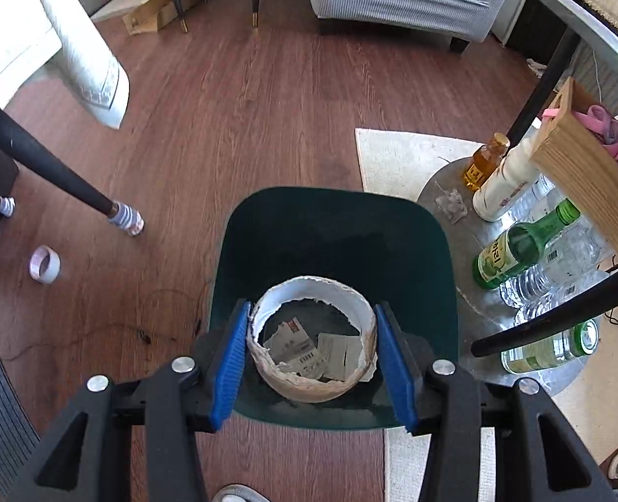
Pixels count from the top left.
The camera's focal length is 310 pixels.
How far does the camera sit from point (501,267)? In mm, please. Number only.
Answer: 360
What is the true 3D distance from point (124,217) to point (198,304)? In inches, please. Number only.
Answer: 9.1
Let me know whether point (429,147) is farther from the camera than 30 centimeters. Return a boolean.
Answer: True
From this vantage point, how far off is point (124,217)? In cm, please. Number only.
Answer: 52.1
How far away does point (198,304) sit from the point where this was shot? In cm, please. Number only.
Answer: 53.1
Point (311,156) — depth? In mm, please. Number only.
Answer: 673
